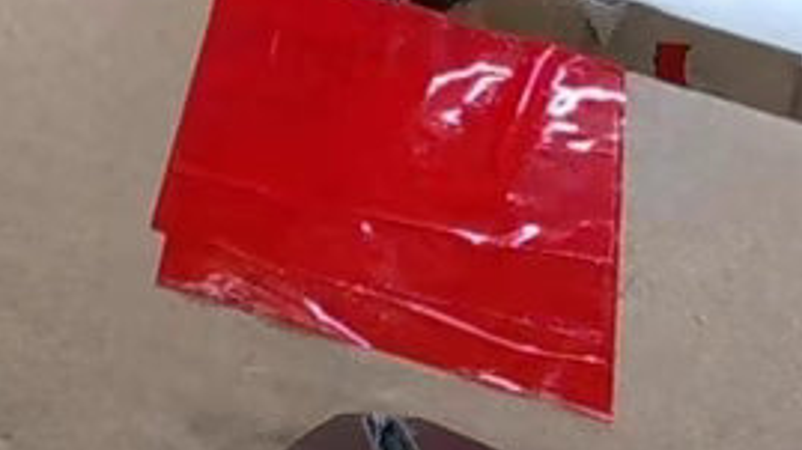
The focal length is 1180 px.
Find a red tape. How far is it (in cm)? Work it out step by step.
Location: (398, 201)
Opposite edges: (181, 116), (621, 245)
Apparent size = √((621 − 181)² + (245 − 116)²) = 459 px
Actual size ≈ 4.6 cm
Distance from the camera = focal length × actual size / apparent size = 1180 × 4.6 / 459 = 11.8 cm
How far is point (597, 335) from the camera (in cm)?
11.4
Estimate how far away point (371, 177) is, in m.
0.118
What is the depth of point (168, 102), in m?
0.117
